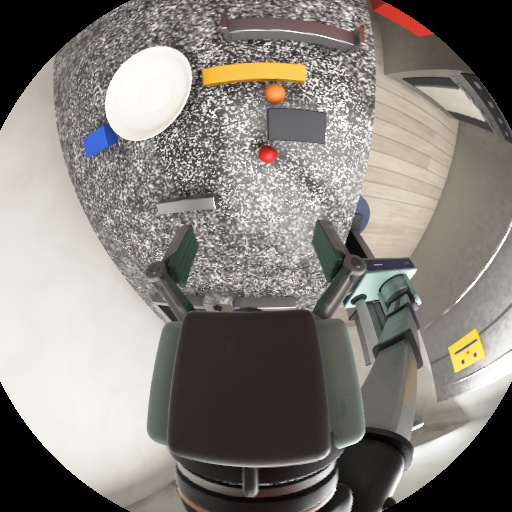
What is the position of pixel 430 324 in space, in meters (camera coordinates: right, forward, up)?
(2.124, 1.186, -0.834)

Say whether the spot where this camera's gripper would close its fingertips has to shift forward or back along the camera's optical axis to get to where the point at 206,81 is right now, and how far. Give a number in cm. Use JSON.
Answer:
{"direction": "forward", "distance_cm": 4.4}

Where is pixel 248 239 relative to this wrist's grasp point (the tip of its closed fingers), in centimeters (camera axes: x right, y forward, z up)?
(-1.9, 32.0, 2.5)

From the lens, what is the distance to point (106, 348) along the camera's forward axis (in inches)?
26.09

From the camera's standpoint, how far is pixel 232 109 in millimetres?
237

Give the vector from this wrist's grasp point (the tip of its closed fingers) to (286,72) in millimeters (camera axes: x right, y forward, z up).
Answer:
(53, 33, 294)

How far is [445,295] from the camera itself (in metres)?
1.04

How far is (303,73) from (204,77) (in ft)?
0.56

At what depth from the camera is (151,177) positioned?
32.6cm

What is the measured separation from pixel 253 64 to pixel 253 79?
0.03m

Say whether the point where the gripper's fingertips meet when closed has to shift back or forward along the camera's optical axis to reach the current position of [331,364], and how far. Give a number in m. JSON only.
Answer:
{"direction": "back", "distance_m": 0.092}

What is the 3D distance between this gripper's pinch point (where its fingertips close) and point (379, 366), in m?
0.24

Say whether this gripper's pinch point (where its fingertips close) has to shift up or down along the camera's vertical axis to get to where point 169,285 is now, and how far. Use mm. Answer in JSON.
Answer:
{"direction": "down", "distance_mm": 35}

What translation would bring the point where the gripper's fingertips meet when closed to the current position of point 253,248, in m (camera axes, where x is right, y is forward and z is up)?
(-0.006, 0.342, 0.002)

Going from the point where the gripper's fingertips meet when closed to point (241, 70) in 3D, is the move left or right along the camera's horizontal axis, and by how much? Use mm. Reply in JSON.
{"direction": "left", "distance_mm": 23}

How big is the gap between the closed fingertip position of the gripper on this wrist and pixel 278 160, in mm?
253

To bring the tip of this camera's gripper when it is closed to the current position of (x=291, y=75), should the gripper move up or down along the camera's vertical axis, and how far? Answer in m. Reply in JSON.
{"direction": "up", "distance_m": 0.290}

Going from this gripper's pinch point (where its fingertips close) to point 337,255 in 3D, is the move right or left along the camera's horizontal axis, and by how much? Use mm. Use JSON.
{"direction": "right", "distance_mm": 51}

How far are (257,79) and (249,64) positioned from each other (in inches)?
1.36

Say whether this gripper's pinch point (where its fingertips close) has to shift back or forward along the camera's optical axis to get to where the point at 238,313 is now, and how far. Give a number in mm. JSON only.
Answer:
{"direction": "back", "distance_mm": 98}
